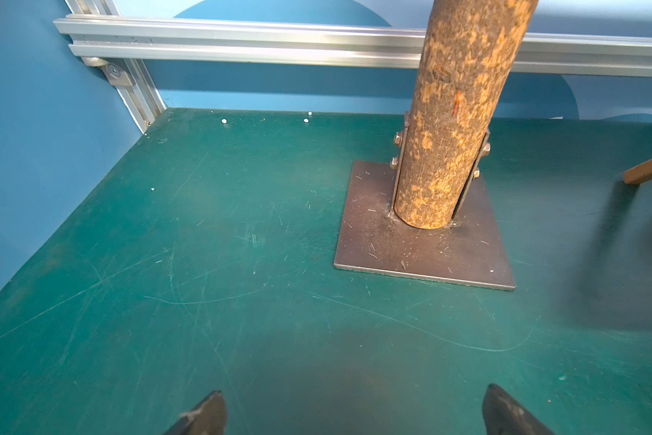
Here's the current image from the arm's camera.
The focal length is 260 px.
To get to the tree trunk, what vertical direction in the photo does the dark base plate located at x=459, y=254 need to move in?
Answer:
up
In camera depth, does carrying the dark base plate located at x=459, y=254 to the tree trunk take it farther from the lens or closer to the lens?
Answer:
closer
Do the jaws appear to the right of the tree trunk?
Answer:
no
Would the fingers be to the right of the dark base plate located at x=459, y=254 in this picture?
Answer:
no
